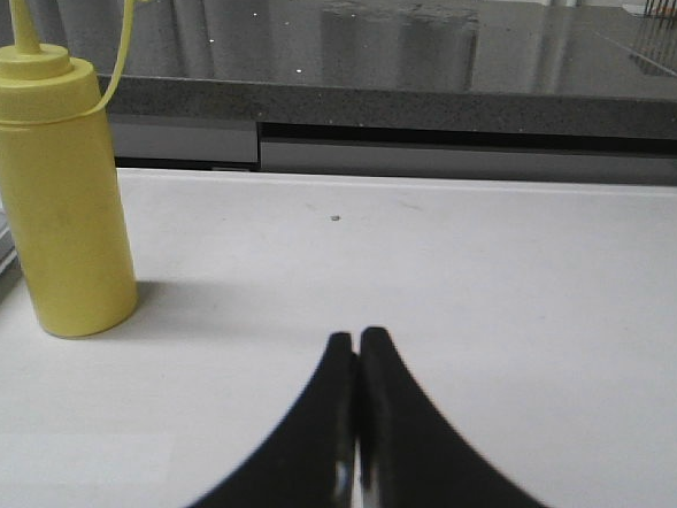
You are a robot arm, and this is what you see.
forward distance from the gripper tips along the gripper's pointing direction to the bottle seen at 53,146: 18.9 centimeters
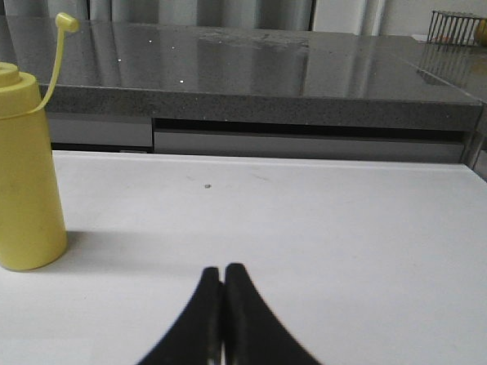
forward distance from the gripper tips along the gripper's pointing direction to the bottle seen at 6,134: 19.0 centimeters
